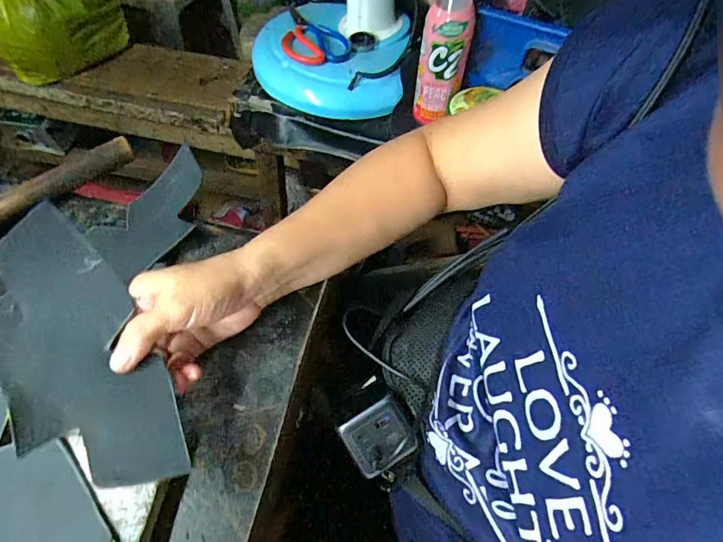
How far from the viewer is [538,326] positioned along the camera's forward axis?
0.25 metres

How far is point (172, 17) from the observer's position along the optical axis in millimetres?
1626

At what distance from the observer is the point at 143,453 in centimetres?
23.9

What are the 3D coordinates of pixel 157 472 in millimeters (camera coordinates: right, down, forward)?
(-116, 114, 232)

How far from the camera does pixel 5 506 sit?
0.25 m

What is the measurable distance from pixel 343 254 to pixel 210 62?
879mm

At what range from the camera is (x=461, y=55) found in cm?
54.2

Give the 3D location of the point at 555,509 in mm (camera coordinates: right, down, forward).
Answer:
(99, 122, 220)

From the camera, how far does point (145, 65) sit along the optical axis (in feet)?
3.18

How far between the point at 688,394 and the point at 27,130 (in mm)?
1519

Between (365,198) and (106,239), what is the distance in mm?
246

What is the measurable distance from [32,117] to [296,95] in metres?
0.94

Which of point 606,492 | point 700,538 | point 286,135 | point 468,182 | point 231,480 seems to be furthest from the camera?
point 286,135

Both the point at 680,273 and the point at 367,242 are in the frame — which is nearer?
the point at 680,273

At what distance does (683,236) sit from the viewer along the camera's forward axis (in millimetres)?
182

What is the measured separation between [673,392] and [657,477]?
0.04 m

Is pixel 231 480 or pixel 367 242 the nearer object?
pixel 231 480

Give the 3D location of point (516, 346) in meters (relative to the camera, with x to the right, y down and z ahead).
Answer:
(0.094, 0.046, 0.262)

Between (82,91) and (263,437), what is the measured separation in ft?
3.45

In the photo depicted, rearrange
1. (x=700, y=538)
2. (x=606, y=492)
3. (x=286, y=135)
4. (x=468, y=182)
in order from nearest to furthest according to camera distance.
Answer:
(x=700, y=538), (x=606, y=492), (x=468, y=182), (x=286, y=135)

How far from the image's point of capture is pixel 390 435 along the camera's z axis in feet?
1.07

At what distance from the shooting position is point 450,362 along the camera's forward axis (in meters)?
0.33

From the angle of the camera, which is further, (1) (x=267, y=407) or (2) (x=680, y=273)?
(1) (x=267, y=407)
